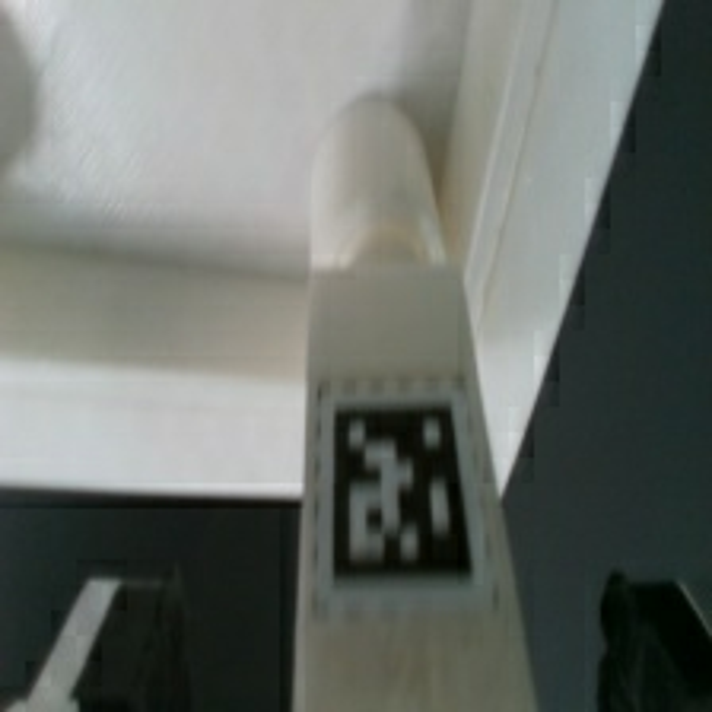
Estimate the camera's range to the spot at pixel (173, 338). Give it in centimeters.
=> 13.0
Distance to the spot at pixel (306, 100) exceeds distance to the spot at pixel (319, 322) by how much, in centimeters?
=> 3.6
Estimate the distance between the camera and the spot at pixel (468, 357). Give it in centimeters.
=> 8.9
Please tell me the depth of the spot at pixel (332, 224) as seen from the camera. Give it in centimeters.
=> 11.3
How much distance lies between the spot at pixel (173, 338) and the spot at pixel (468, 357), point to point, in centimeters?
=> 7.9
